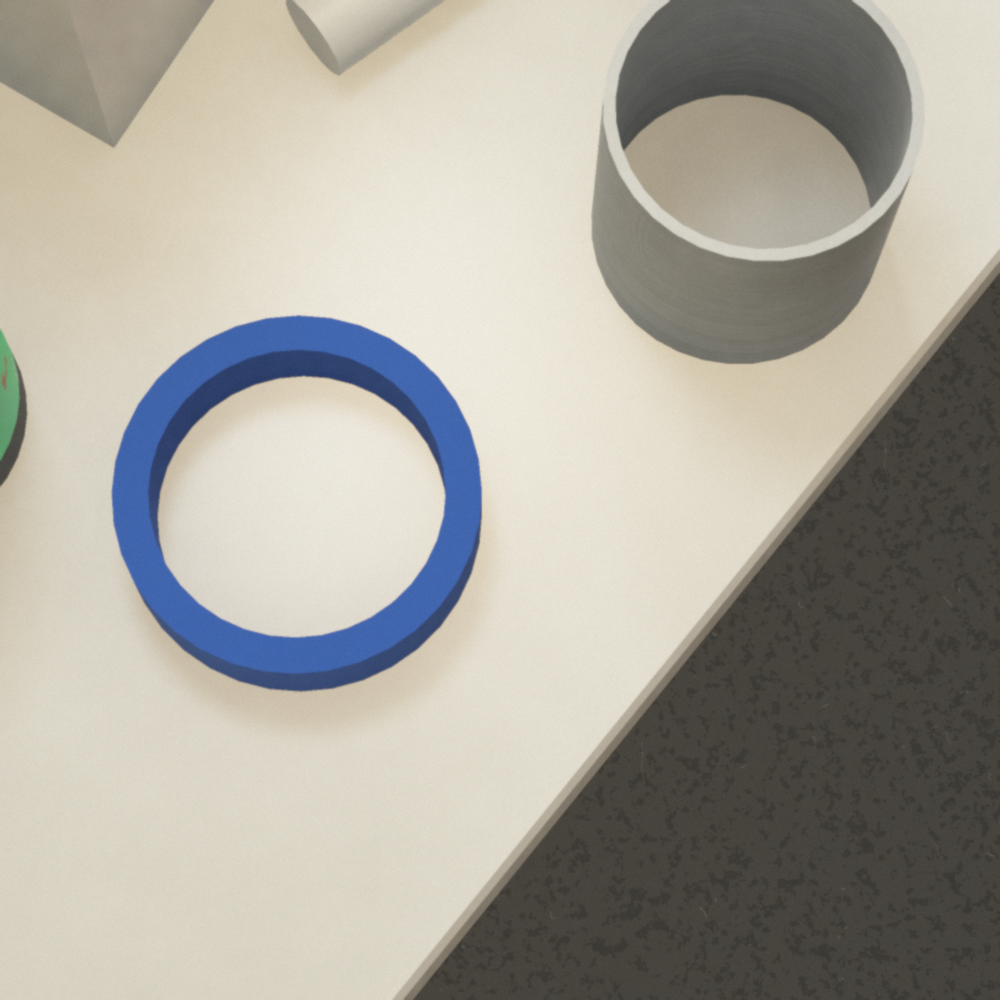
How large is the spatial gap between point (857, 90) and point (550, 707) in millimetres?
178

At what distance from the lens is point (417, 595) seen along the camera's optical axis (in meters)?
0.77

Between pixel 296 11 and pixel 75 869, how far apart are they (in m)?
0.24

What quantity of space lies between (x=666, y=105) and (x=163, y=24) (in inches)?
5.37

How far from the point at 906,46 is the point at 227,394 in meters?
0.20

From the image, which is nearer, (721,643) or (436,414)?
(436,414)

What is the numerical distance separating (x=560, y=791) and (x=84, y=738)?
0.12 metres

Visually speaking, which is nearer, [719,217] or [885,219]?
[885,219]

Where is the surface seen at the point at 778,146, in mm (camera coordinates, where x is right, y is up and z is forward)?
(75, 96, 817)

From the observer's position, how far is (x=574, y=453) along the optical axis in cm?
79.9

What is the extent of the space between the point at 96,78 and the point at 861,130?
0.20 m

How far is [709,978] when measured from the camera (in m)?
1.45

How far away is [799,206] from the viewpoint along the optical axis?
81.3 cm

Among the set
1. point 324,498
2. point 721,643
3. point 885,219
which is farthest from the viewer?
point 721,643

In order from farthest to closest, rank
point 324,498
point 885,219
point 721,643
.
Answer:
point 721,643 > point 324,498 > point 885,219

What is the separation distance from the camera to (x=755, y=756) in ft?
4.85

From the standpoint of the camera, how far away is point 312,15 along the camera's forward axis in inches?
31.61

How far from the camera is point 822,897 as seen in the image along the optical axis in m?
1.46

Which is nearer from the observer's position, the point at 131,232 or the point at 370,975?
the point at 370,975

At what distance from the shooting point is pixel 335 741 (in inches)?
30.69

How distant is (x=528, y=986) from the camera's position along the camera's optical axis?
144.9 cm

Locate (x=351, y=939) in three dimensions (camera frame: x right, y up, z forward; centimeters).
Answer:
(-3.8, -11.2, 76.7)

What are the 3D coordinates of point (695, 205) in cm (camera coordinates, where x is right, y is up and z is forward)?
(5.3, 7.9, 81.3)
